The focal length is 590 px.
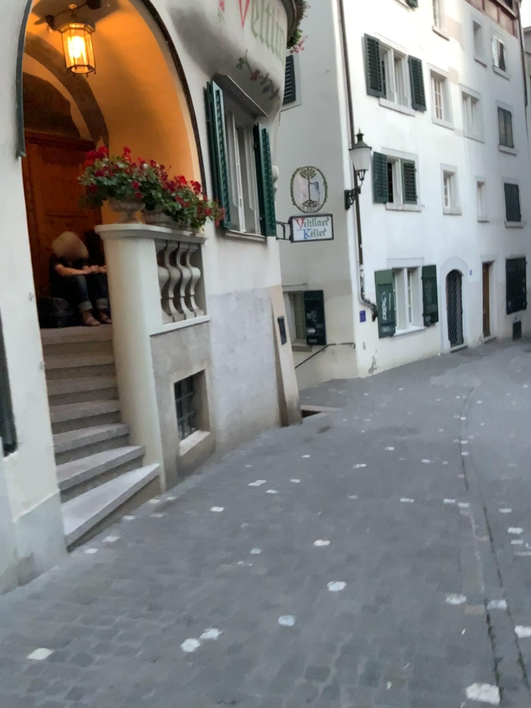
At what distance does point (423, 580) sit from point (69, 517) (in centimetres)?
229

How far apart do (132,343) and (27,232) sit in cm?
132

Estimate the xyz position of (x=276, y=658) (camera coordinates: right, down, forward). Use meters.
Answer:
(0.05, 1.28, 2.43)

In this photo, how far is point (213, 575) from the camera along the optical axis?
329 centimetres

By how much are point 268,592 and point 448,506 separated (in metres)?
1.99

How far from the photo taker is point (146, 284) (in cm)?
487

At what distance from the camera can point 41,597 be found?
3.01 metres

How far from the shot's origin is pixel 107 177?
4676mm

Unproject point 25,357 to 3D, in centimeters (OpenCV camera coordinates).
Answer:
(-136, 6, 336)

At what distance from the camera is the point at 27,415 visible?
132 inches

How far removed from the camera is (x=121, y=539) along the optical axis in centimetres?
391

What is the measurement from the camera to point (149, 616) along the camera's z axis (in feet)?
9.17

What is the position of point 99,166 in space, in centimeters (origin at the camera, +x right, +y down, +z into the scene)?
(-132, -144, 472)

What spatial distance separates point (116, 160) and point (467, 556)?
3.87 m

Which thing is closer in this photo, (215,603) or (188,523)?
(215,603)

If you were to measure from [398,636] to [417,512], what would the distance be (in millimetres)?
1881

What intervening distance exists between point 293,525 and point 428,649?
171 cm

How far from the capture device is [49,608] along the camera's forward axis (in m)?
2.89

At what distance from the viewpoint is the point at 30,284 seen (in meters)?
3.45
